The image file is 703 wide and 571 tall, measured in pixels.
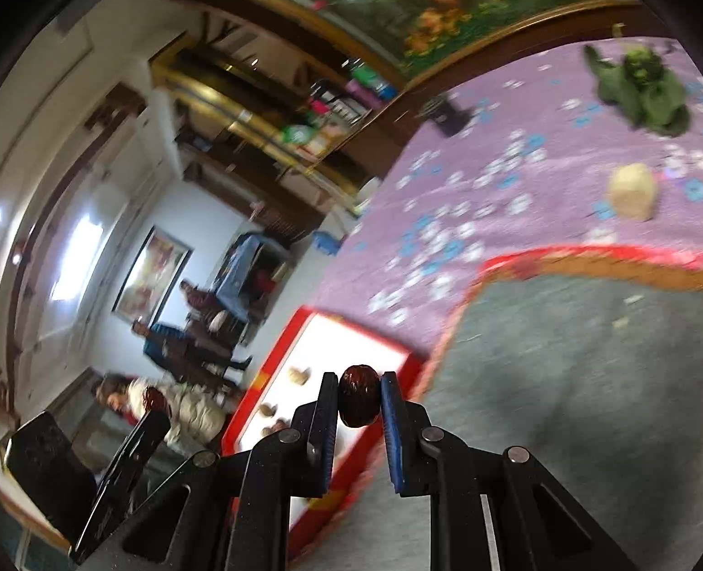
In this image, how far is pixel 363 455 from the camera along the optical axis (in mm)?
189

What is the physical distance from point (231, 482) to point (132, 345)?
209.57 inches

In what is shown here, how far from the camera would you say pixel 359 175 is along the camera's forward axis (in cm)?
221.4

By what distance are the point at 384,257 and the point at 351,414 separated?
288mm

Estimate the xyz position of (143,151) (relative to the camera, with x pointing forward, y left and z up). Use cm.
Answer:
(278.6, 288.1, 196.9)

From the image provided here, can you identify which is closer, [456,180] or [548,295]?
[548,295]

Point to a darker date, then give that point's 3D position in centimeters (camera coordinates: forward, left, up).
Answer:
(358,399), at (10.9, -0.3, -4.7)

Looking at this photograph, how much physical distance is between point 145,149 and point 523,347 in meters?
4.473

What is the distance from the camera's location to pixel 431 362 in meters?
0.210

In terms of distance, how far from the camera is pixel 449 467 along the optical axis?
57 millimetres

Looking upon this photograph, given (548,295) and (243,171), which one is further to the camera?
(243,171)

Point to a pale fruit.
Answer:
[632, 192]

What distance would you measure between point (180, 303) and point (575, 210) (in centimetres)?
516.0

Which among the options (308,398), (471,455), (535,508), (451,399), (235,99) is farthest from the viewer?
(235,99)

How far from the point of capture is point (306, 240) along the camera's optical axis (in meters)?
4.017

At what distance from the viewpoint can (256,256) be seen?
3.718m

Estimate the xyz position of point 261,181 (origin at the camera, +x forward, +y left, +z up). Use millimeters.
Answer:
(3572, 1236, 1461)

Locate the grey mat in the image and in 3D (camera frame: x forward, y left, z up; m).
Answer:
(578,374), at (0.115, -0.130, -0.047)

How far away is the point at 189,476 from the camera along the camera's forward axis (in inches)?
2.11

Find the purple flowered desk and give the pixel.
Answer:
(465, 192)

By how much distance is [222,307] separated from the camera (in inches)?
143.36
